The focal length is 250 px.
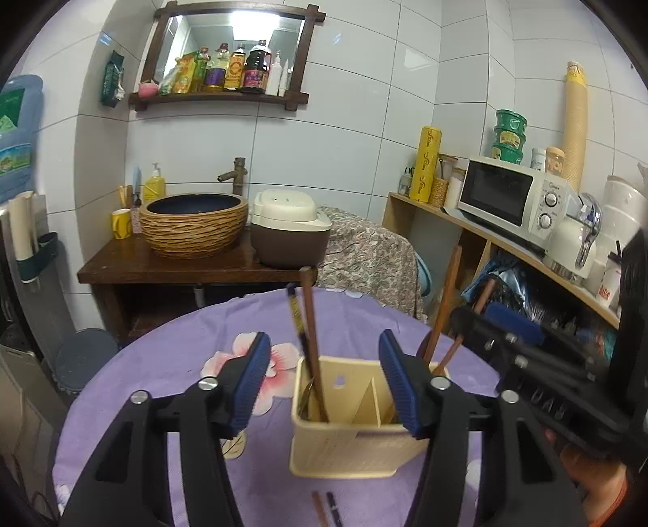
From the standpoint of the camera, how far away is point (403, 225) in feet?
4.29

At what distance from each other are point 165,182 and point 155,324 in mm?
587

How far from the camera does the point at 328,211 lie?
1013mm

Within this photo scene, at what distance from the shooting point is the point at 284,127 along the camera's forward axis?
3.020ft

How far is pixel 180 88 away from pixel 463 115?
4.058 feet

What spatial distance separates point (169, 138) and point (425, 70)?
4.282 feet

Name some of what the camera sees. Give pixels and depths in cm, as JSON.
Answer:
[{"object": "dark chopstick", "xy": [295, 312], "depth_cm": 19.7}, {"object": "cream utensil holder", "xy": [348, 442], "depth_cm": 16.3}, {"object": "purple flowered cloth", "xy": [170, 353], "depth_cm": 34.1}, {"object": "brown chopstick", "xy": [312, 341], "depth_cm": 19.0}]

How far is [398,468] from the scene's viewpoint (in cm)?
23.6

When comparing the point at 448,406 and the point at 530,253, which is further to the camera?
the point at 530,253

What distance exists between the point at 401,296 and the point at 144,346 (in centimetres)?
84.4

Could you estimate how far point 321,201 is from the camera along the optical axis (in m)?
1.13

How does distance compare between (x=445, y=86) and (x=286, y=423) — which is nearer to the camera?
(x=286, y=423)

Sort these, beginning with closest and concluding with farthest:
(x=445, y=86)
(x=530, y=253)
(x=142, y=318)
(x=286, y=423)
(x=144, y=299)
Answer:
(x=286, y=423) → (x=530, y=253) → (x=142, y=318) → (x=144, y=299) → (x=445, y=86)

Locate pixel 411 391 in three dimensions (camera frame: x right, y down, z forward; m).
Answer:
(0.032, 0.043, 0.079)

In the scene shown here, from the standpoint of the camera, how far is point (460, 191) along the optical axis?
35.19 inches

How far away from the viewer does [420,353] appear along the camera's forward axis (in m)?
0.20

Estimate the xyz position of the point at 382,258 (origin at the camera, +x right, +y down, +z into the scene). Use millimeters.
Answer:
(189, -45, 790)

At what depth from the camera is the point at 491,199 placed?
0.74m
